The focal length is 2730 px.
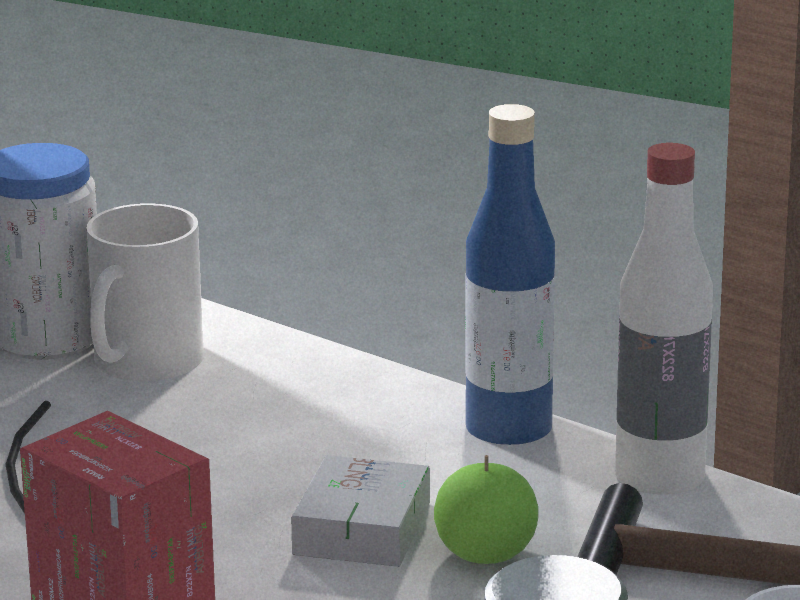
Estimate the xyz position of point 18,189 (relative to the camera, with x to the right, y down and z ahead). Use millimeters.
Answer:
(-271, -78, 1936)

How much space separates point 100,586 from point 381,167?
337.1 cm

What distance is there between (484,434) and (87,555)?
43.3 cm

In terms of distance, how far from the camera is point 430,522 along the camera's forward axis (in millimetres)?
1767

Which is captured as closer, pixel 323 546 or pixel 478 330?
pixel 323 546

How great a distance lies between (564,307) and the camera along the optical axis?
4.302 metres

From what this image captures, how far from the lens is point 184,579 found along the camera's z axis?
1519 mm

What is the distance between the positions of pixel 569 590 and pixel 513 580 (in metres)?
0.035

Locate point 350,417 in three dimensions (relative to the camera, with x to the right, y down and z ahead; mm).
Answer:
(-35, 82, 1904)

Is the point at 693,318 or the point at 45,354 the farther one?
the point at 45,354

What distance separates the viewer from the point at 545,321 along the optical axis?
1838mm

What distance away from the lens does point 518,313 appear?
1.824 meters

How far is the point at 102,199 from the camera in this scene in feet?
15.505

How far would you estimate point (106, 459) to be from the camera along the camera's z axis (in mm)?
1505

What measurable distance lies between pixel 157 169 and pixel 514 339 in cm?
307.3

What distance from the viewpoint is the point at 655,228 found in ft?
5.704

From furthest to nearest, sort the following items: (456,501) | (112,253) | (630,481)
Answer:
(112,253) → (630,481) → (456,501)
